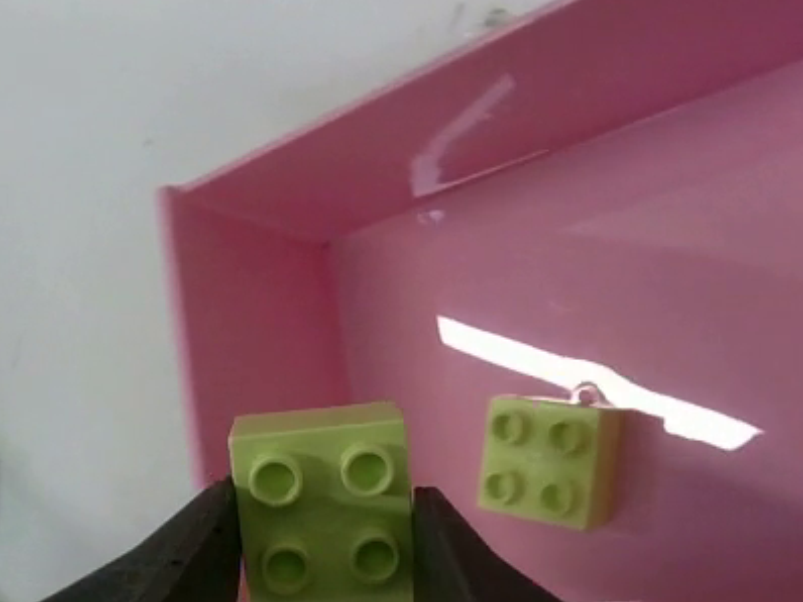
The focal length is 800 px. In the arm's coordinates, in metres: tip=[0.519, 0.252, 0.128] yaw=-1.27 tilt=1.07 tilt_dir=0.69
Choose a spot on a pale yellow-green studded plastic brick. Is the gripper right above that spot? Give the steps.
Pale yellow-green studded plastic brick: at (319, 495)
Going straight down, the gripper lands at: (325, 504)
Gap right in the image ≈ 0.006 m
Gap up in the image ≈ 0.001 m
Image right, in the arm's axes = (cos(yaw), sin(yaw)) = (cos(-1.27), sin(-1.27)) = (0.296, -0.955)
Image up, in the arm's axes = (-sin(yaw), cos(yaw)) = (0.955, 0.296)
Move = gap right × image right + gap up × image up = 0.006 × (0.296, -0.955) + 0.001 × (0.955, 0.296) = (0.003, -0.005) m
Goal = tip + move = (0.519, 0.252) + (0.003, -0.005) = (0.522, 0.247) m
Length of the move = √(0.003² + (-0.005)²) = 0.006 m
Lined up (within 0.02 m)? 0.006 < 0.02, so yes
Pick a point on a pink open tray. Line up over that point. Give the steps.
Pink open tray: at (743, 308)
Going straight down, the gripper lands at: (325, 504)
Gap right in the image ≈ 0.058 m
Gap up in the image ≈ 0.047 m
Image right, in the arm's axes = (cos(yaw), sin(yaw)) = (cos(-1.27), sin(-1.27)) = (0.296, -0.955)
Image up, in the arm's axes = (-sin(yaw), cos(yaw)) = (0.955, 0.296)
Move = gap right × image right + gap up × image up = 0.058 × (0.296, -0.955) + 0.047 × (0.955, 0.296) = (0.062, -0.041) m
Goal = tip + move = (0.519, 0.252) + (0.062, -0.041) = (0.581, 0.211) m
Length of the move = √(0.062² + (-0.041)²) = 0.074 m
Lined up to begin with (within 0.02 m)? 0.074 ≥ 0.02, so no
